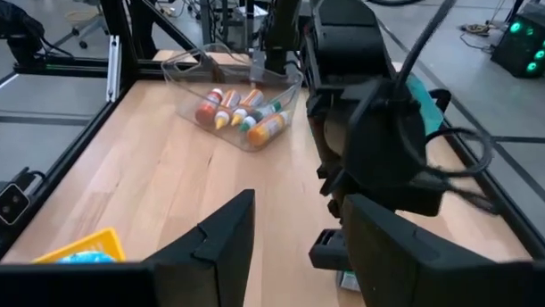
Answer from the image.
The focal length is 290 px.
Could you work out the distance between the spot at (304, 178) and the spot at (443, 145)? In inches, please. 13 in
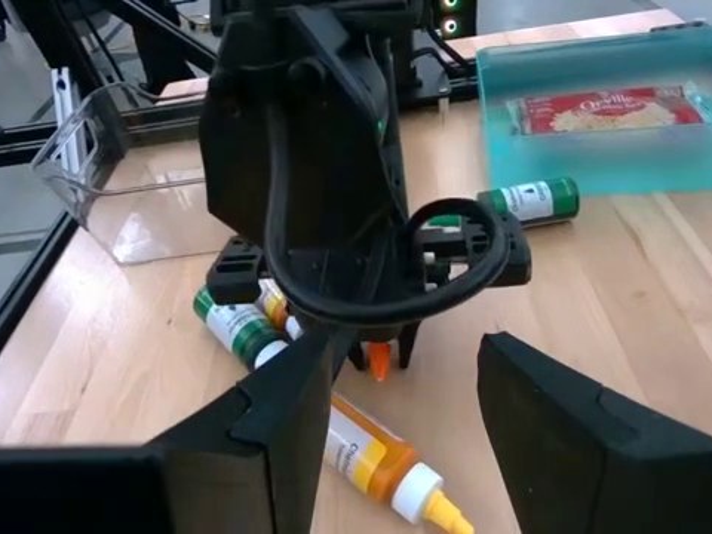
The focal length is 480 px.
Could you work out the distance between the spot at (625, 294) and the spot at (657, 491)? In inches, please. 13 in
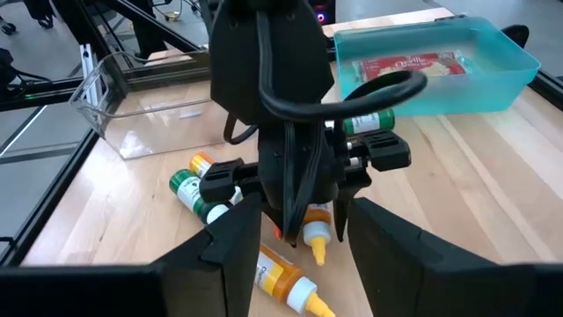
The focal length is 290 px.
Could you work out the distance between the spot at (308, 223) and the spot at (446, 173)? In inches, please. 7 in
